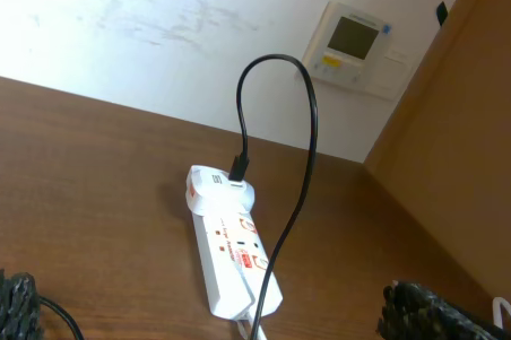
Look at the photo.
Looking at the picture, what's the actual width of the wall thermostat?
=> Approximately 5.0 inches.
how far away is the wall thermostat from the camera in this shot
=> Approximately 25.4 inches.
